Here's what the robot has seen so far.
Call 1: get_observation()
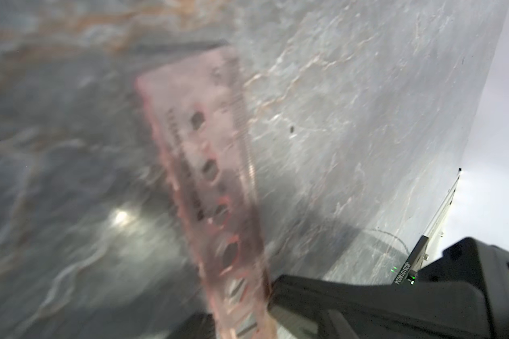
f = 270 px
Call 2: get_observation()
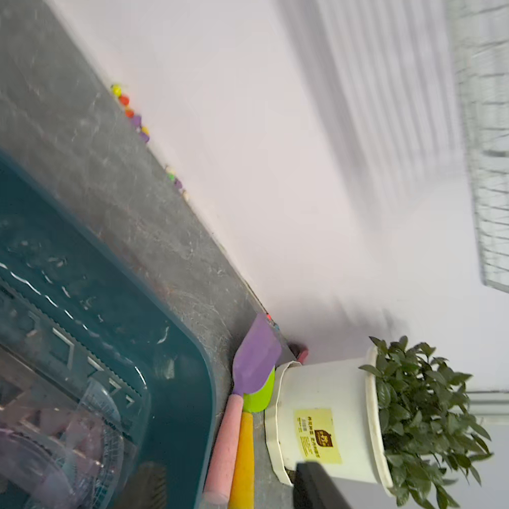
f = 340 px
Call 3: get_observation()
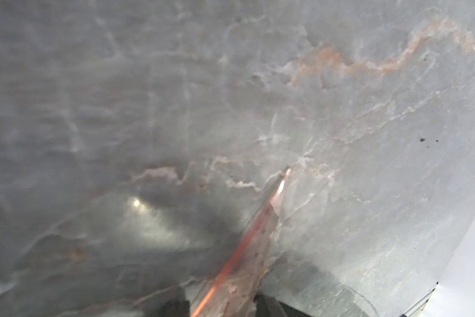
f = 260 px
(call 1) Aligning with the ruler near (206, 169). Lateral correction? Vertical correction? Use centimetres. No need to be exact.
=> 2 cm left; 5 cm up
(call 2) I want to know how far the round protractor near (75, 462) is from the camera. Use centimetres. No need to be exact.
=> 22 cm
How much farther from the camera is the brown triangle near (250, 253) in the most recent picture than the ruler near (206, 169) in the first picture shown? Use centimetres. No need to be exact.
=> 3 cm
